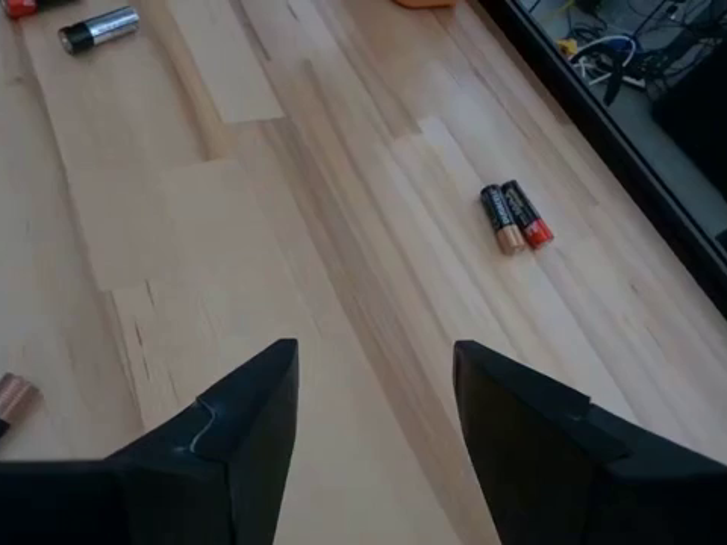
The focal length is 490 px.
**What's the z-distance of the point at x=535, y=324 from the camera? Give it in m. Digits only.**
0.305

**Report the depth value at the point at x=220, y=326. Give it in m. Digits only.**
0.234

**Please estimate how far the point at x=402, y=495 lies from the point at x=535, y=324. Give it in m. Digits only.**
0.136

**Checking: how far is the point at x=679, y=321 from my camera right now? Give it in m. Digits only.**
0.353

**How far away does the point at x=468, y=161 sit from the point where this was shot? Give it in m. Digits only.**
0.357

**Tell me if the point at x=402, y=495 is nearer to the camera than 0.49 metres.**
yes

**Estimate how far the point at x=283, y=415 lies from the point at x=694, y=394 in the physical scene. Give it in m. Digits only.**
0.330

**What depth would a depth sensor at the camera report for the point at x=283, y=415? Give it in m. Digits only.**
0.086

